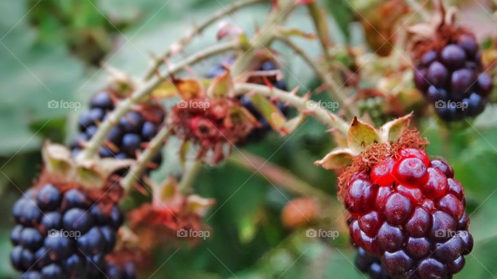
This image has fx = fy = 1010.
Input: Which is closer: the ripe black blackberry near (60, 238), the blackberry near (410, 217)?
Output: It looks like the blackberry is nearer.
Input: Tell me the distance from the viewpoint to the blackberry stem near (144, 94). In m, please.
Output: It's 0.172 m away.
Input: What depth would a depth sensor at the camera report for the point at (392, 187) (m)?
Output: Roughly 0.142 m from the viewpoint.
